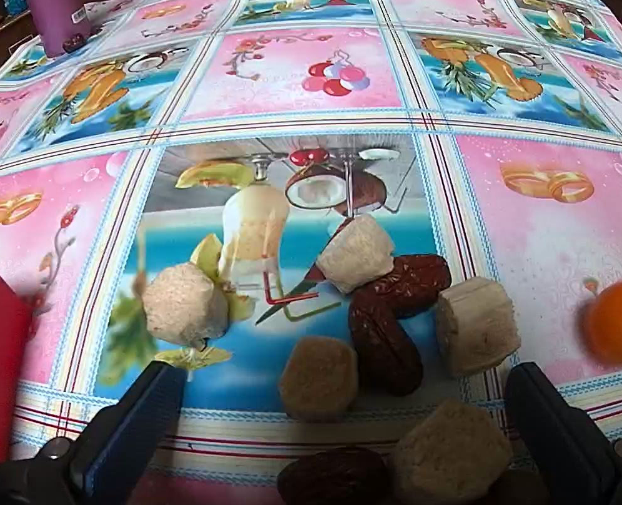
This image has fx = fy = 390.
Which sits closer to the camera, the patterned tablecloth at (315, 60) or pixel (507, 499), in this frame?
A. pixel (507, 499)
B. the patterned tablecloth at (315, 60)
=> A.
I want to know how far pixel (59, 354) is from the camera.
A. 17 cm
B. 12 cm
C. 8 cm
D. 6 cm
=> B.
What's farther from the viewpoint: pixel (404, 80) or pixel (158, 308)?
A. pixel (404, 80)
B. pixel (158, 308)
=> A.
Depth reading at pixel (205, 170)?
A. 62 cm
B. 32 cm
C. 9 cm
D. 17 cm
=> D.
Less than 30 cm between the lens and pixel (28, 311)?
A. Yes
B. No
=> A.
